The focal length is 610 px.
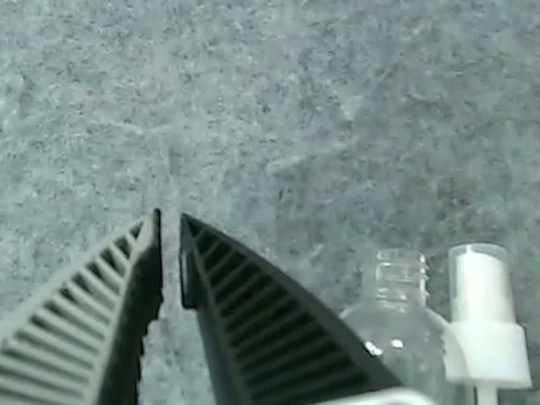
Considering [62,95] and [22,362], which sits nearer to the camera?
[22,362]

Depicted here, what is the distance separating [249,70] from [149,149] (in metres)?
0.043

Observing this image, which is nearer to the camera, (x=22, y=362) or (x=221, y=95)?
(x=22, y=362)

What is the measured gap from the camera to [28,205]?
7.40 inches

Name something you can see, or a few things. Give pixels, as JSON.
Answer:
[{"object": "uncapped clear bottle", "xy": [398, 297]}]

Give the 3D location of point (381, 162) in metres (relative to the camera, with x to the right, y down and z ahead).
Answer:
(0.036, -0.013, 0.201)

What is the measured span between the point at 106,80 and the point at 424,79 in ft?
0.349

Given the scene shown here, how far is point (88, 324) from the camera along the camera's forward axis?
9.8 centimetres

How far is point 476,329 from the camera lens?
182 mm

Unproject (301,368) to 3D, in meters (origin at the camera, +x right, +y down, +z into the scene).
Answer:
(0.005, 0.025, 0.094)

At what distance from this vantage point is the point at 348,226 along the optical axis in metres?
0.196

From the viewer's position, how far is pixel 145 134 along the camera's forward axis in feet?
0.636

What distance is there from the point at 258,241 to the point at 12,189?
0.263 feet

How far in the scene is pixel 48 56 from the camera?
0.194 m

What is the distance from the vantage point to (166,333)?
187 millimetres

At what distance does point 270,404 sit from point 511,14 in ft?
0.584

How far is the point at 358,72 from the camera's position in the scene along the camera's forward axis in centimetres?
20.5
